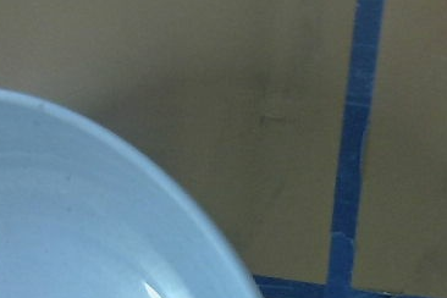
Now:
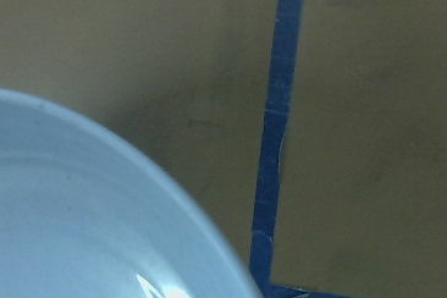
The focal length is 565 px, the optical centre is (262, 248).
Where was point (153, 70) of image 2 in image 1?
[221, 64]
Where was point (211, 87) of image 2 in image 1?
[285, 80]
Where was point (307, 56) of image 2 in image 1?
[391, 43]
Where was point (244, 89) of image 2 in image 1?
[322, 81]
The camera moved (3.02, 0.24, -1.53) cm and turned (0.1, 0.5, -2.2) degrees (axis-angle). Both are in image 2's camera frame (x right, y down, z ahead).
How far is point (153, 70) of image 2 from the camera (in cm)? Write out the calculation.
Same point in image 1: (221, 64)
Lens distortion: small
Without the rotation = (221, 64) rotated by (-0.1, -0.5, 2.2) degrees = (223, 63)
Parallax in x = 223 − 153 = 70 px
Pixels from centre = 223 − 262 = -39 px
Depth = (focal length × move right − pixels from centre × move ahead) / parallax = (565 × 3.02 − (-39) × (-1.53)) / 70 = (1706.3 − 59.67) / 70 = 1646.63 / 70 = 23.5 cm
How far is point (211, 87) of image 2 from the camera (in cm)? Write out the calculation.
Same point in image 1: (285, 80)
Lens distortion: small
Without the rotation = (285, 80) rotated by (-0.1, -0.5, 2.2) degrees = (286, 82)
Parallax in x = 286 − 211 = 75 px
Pixels from centre = 286 − 262 = 24 px
Depth = (focal length × move right − pixels from centre × move ahead) / parallax = (565 × 3.02 − 24 × (-1.53)) / 75 = (1706.3 − (-36.72)) / 75 = 1743.02 / 75 = 23.2 cm
